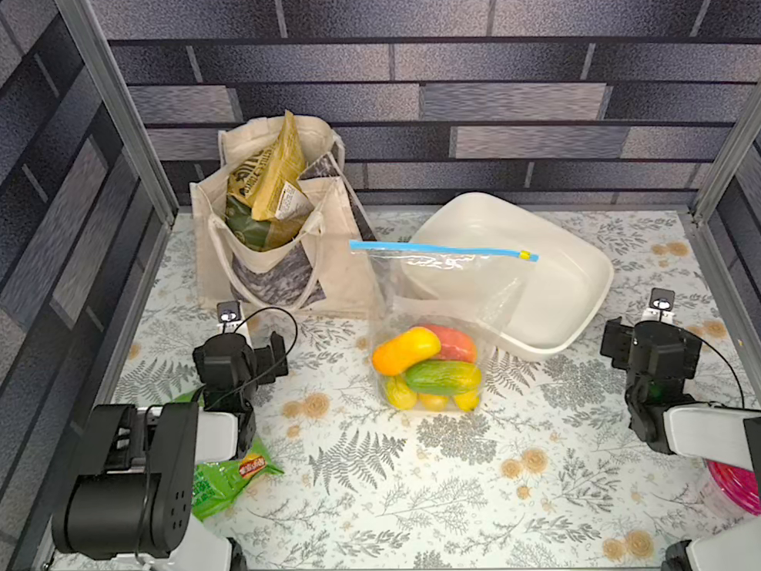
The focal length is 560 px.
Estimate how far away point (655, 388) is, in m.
0.737
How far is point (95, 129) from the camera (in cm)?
99.6
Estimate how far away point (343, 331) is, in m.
1.039
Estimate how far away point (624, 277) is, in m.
1.122
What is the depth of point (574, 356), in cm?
100.4
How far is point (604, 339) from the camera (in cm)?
89.8
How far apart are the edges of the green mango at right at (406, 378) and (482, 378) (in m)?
0.119
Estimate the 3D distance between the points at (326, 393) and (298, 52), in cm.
60.2
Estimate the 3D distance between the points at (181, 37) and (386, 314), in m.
0.606
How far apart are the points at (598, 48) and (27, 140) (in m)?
0.934
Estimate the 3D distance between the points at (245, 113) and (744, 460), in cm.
97.5
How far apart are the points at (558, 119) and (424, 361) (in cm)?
56.4
